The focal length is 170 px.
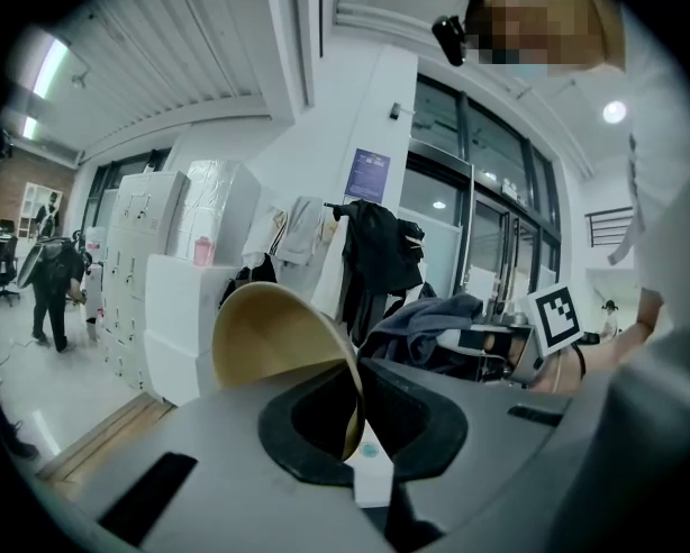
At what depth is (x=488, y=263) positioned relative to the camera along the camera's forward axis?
1.701 meters

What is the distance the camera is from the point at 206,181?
0.826 metres

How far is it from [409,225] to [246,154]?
1465 millimetres

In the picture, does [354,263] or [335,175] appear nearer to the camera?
[354,263]

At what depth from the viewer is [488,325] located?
137 millimetres

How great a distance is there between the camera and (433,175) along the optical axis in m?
1.678

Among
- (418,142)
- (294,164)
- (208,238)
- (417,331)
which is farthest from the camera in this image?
(418,142)

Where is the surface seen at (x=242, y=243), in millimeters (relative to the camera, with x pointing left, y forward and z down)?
(753, 1133, -242)

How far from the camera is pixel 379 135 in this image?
122.5 cm

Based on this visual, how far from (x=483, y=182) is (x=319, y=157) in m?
1.945

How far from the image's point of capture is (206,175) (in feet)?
2.702

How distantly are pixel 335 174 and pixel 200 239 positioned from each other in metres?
1.031

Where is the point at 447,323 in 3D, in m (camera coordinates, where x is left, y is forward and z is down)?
(-0.106, 0.156, 0.049)

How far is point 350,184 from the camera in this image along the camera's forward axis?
3.995 feet

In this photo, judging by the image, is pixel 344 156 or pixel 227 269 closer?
pixel 227 269

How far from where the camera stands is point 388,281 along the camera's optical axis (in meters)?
0.848

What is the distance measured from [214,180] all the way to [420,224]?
180.6cm

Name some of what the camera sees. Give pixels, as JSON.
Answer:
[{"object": "tan bowl", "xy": [277, 340]}]
